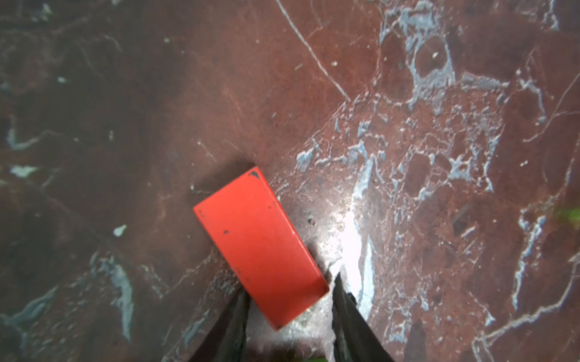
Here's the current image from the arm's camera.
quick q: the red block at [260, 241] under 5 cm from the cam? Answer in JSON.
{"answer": false}

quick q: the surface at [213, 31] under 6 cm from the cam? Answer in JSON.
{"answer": false}

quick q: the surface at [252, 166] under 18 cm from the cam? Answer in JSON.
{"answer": true}

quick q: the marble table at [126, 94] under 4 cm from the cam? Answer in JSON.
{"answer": false}

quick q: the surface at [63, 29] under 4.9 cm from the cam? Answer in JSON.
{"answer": false}

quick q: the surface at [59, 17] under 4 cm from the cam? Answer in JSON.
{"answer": false}

